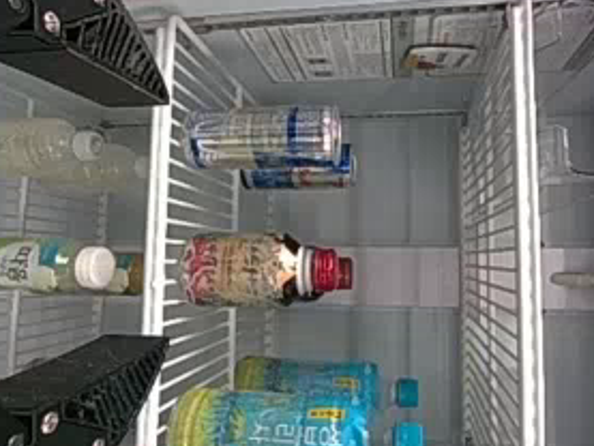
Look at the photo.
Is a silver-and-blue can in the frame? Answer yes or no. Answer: Yes.
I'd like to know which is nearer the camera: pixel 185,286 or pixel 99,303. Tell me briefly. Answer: Pixel 185,286 is closer to the camera.
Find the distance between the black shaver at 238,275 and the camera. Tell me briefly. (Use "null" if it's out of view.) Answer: null
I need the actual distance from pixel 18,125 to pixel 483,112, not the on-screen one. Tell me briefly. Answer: I'd say 49.1 cm.
